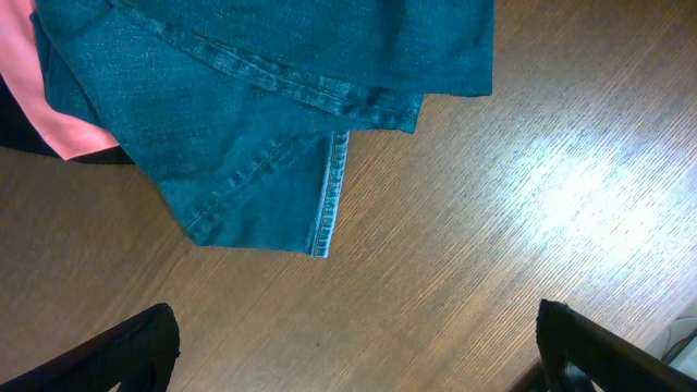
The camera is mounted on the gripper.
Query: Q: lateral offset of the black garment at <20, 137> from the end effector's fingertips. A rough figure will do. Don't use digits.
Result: left by twenty-two centimetres
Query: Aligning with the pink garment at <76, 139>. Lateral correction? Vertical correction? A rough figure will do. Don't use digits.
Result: left by eighteen centimetres; up by one centimetre
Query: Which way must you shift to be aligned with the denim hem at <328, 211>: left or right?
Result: left
